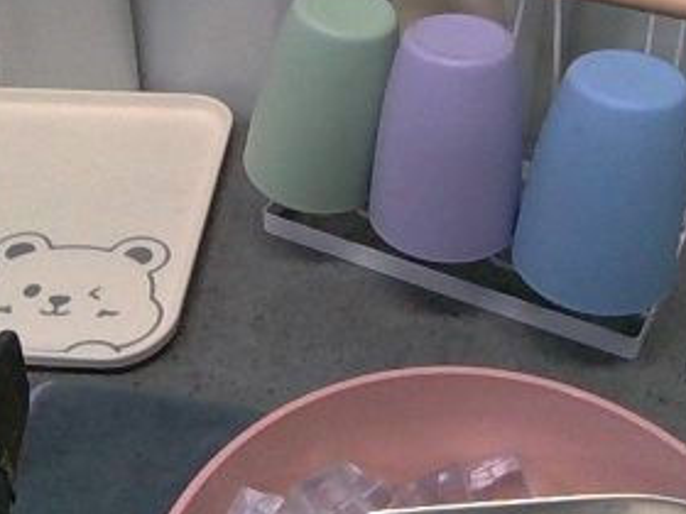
the spot at (341,510) range from camera: 13 inches.
the spot at (486,130) depth from viewpoint: 18 inches.
larger camera distance the spot at (478,126) or the spot at (569,3): The spot at (569,3).
viewer distance to the spot at (258,231): 24 inches.
Euclidean the spot at (84,473)–the spot at (258,231): 8 inches.
true distance the spot at (422,118) to the spot at (341,510): 7 inches.
